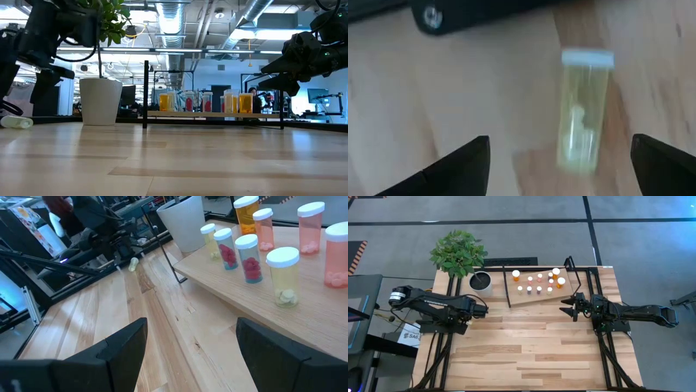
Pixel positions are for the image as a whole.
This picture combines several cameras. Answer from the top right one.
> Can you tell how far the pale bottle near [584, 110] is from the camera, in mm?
Its depth is about 164mm.
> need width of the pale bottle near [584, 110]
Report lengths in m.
Something like 0.026m.
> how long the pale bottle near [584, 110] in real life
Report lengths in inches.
It's 2.9in long.
